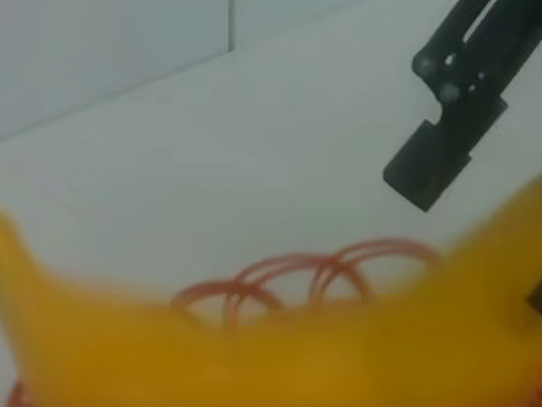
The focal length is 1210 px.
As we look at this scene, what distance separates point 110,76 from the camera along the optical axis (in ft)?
1.91

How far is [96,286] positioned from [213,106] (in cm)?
18.6

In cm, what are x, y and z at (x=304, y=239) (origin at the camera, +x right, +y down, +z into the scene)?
(1.3, 1.3, 45.5)

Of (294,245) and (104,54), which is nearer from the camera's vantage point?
(294,245)

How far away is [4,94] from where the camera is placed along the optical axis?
52.6cm

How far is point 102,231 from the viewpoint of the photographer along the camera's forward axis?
45.9 cm

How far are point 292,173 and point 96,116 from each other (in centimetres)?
11.1

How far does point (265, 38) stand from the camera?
26.90 inches

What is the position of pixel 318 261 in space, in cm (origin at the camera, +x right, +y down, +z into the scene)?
(1.6, 2.0, 42.0)

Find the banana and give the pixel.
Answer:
[274,372]

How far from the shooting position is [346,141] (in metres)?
0.55

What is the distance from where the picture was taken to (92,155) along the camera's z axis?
1.721 feet

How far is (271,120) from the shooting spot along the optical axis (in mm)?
567

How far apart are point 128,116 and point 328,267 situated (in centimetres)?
18.5

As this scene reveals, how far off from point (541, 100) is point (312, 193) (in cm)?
16.4

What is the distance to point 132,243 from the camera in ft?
1.47
